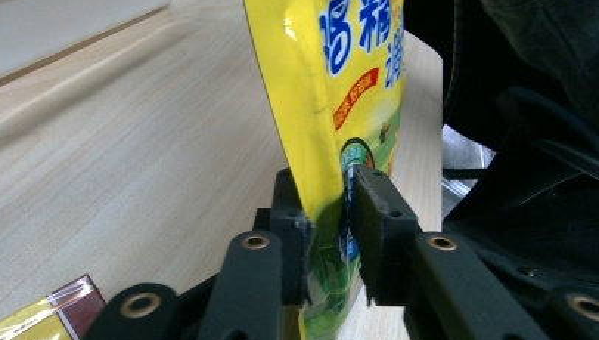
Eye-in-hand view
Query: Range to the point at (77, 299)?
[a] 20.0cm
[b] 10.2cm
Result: b
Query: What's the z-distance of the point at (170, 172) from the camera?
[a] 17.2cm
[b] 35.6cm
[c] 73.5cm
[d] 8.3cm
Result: a
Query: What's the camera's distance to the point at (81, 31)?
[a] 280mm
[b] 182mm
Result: b
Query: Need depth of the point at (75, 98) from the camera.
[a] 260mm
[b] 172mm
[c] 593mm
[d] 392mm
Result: b
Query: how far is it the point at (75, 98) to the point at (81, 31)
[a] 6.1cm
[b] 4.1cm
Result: b
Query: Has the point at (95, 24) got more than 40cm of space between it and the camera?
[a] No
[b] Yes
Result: a
